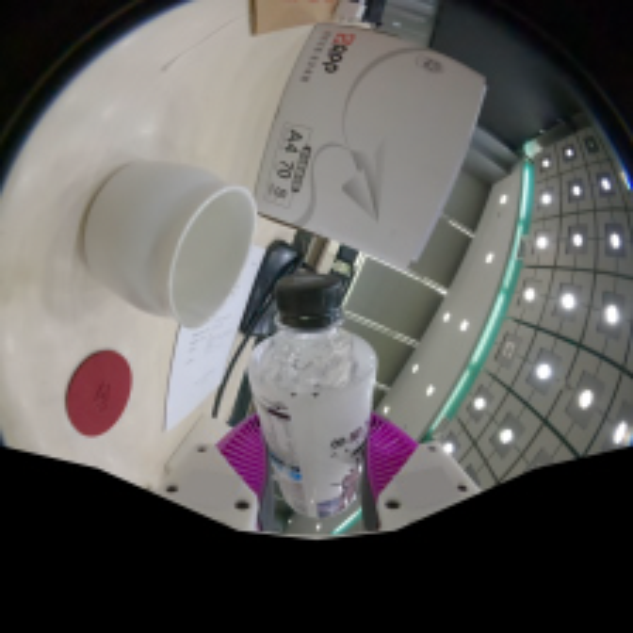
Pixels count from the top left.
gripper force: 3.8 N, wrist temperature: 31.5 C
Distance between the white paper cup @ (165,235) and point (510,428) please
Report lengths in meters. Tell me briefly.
Around 2.74 m.

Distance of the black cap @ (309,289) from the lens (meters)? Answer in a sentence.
I'd estimate 0.09 m.

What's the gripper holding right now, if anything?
It's holding a clear plastic bottle with a black cap.

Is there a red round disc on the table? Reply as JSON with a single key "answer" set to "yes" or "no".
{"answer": "yes"}

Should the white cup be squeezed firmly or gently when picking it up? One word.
Gently

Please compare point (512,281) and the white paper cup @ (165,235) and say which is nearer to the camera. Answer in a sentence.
That's the white paper cup @ (165,235).

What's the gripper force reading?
3.8 N

